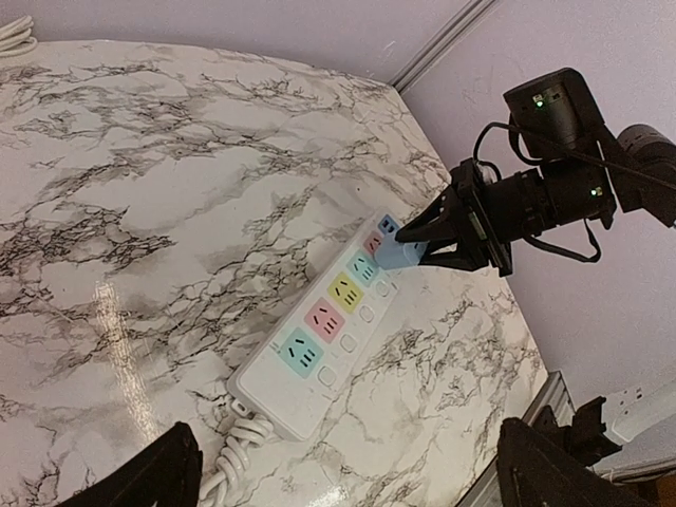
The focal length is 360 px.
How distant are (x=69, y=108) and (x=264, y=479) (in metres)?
0.413

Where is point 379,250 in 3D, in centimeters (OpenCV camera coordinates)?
(3.8, -1.1, 38.5)

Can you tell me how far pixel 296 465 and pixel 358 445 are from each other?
7.0 cm

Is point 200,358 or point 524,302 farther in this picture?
point 524,302

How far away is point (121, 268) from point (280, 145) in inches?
10.15

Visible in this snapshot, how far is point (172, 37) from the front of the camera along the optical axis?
409mm

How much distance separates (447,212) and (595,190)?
13.0 centimetres

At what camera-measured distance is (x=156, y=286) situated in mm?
274

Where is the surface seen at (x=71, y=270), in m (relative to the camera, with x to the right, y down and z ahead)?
(-0.222, 0.008, 0.232)

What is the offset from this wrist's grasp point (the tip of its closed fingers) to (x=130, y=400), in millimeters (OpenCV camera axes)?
(-162, 52, 129)

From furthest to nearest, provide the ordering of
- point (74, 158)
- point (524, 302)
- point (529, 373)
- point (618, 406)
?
point (524, 302)
point (529, 373)
point (618, 406)
point (74, 158)

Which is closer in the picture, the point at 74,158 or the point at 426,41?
the point at 74,158

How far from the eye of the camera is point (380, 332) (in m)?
0.398

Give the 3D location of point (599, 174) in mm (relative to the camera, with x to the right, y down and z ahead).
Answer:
(203, -69, 230)

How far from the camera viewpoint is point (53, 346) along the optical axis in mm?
201

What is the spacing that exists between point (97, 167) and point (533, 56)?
727mm

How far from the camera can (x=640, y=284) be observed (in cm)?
48.9

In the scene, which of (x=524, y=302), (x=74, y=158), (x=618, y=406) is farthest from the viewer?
(x=524, y=302)

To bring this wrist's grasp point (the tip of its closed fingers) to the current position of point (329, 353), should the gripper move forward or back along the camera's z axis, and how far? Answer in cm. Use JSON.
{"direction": "forward", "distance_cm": 21.7}

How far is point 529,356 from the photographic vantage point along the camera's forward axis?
57.9 centimetres

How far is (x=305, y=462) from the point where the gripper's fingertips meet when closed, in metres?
0.227

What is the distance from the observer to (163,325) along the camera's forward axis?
264 mm

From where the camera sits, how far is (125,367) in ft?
0.756

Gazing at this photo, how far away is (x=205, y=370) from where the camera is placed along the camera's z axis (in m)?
0.269

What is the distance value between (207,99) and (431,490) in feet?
1.769

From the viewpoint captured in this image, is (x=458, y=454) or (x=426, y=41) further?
(x=426, y=41)

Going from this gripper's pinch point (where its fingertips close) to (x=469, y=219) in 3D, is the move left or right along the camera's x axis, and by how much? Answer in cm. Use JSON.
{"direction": "right", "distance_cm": 10.5}
